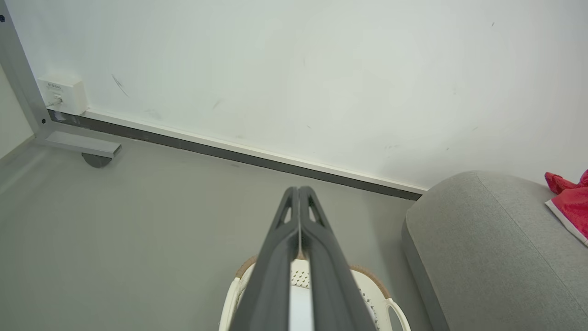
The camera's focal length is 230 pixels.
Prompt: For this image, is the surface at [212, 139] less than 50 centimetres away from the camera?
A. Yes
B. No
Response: B.

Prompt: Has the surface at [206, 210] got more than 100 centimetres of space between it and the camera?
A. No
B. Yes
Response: A.

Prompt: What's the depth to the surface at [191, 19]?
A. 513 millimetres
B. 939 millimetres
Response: A.

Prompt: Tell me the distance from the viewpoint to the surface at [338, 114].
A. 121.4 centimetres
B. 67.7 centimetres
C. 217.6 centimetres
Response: B.

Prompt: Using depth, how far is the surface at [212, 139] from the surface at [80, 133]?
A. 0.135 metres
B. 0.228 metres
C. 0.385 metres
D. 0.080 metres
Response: C.

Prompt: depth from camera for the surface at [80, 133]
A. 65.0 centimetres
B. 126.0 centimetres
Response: A.

